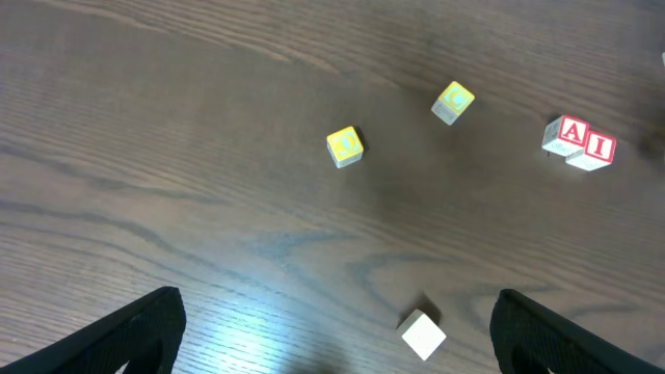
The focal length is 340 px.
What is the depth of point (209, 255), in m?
0.352
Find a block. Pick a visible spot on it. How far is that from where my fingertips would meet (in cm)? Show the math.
Where the fingertips would meet: at (332, 306), depth ≈ 9.5 cm
Block: at (419, 330), depth ≈ 31.2 cm
Forward = object depth − fingertip depth = 31.2 − 9.5 = 21.7 cm
Right of the fingertips ≈ 7.9 cm
Down from the fingertips ≈ 10.0 cm
Distance = √(forward² + right² + down²) = √(21.7² + 7.9² + 10.0²) = 25.2 cm
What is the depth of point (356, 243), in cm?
35.7
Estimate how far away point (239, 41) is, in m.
0.407
